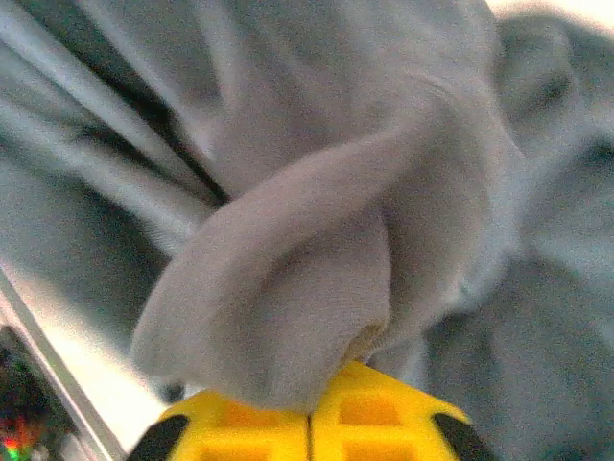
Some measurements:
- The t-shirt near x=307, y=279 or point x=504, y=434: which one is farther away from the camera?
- Point x=504, y=434 is the more distant one.
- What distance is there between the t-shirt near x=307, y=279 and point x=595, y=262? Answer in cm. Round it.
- About 16 centimetres, straight-line.
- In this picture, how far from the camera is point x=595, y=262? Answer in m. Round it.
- Looks like 0.16 metres.
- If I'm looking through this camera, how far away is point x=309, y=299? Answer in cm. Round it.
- I'd say 7 centimetres.
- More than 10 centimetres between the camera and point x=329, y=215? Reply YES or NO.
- NO
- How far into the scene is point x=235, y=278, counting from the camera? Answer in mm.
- Roughly 61 millimetres from the viewpoint.
